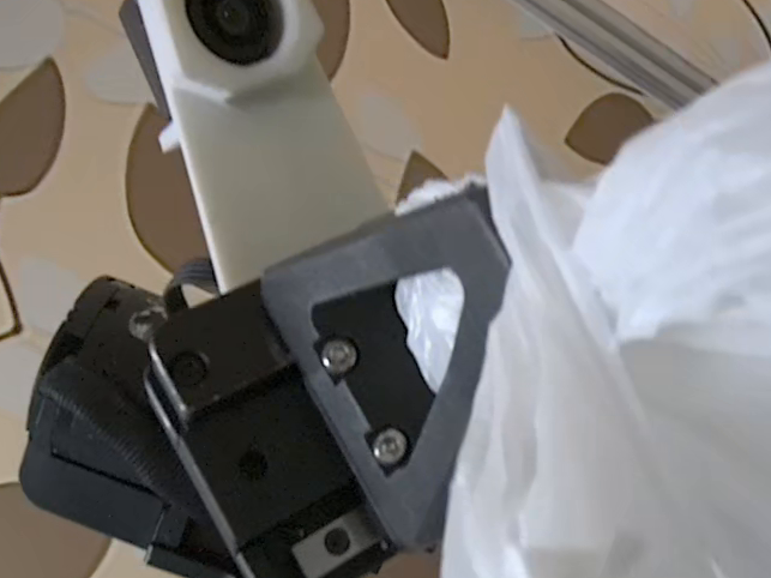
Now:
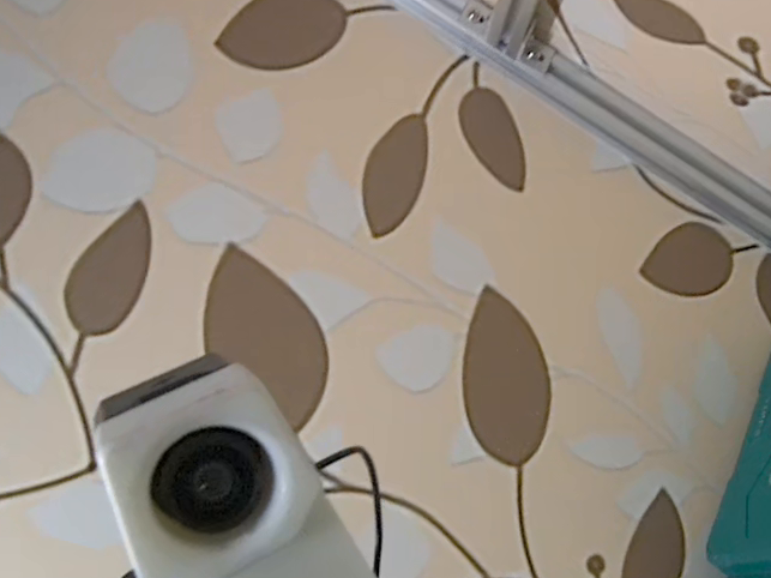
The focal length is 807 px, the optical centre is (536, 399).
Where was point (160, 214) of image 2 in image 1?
[72, 72]
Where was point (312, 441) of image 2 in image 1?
hidden
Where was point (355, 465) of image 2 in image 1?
hidden
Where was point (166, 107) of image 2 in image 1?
out of view
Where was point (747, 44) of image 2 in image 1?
out of view
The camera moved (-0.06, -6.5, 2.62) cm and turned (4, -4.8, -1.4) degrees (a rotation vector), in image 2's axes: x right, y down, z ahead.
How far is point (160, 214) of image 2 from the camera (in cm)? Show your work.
Same point in image 1: (72, 72)
Lens distortion: small, but non-square pixels can throw off triangulation
Estimated depth ≈ 67.3 cm
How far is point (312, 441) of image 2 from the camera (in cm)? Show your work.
Same point in image 1: hidden, so can't triangulate
Estimated depth ≈ 67.7 cm
